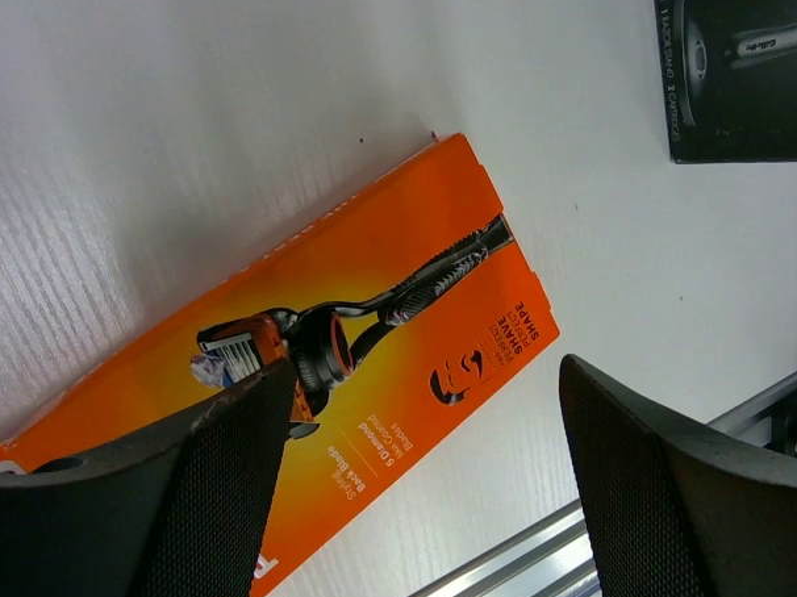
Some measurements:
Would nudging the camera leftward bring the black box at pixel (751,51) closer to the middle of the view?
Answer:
no
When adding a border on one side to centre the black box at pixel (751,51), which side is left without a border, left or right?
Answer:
left
